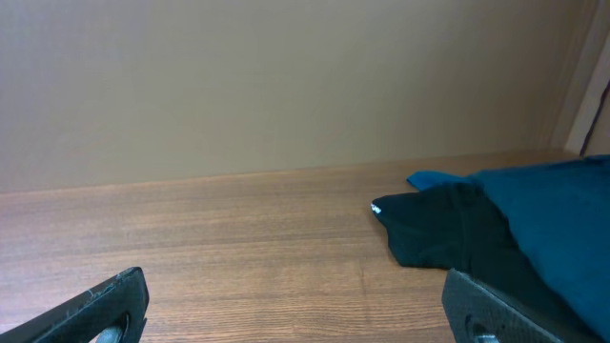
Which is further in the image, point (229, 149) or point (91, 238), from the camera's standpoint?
point (229, 149)

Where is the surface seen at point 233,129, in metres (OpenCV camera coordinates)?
(-0.132, -0.080, 0.601)

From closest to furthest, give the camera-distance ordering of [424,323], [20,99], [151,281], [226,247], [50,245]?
[424,323], [151,281], [226,247], [50,245], [20,99]

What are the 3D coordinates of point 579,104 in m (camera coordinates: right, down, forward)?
(0.543, -0.130, 0.601)

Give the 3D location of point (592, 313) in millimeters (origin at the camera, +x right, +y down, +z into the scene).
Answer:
(251, 124, 266)

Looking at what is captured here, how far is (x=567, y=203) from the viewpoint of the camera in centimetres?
38.2

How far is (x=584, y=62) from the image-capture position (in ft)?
1.854

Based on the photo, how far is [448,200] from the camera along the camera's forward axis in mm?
433

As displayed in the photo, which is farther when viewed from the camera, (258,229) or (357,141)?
(357,141)

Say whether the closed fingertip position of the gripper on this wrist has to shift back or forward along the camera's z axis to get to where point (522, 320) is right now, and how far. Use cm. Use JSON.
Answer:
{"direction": "back", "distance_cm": 3.1}

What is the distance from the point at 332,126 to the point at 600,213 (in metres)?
0.406

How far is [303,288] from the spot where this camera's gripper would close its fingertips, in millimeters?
266

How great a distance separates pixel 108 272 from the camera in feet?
1.290

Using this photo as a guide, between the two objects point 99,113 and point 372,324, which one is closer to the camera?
point 372,324

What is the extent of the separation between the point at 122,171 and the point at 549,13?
0.845 metres

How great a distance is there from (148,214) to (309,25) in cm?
41.8

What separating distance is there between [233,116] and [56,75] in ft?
1.040

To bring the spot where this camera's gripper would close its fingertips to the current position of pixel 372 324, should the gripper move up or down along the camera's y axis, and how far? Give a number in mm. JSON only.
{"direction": "down", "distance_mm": 112}

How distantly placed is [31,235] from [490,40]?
32.83 inches

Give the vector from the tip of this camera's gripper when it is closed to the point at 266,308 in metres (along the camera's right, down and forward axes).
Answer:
(-0.037, 0.109, 0.226)

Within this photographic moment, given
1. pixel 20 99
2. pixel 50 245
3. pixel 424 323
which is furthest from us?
pixel 20 99

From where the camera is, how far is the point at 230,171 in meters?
0.642

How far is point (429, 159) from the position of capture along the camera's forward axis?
0.622 metres

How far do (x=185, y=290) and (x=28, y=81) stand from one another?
1.645 ft

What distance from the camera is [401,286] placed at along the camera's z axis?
1.092 feet

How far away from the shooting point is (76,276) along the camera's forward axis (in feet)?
1.276

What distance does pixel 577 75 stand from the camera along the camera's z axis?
0.576 metres
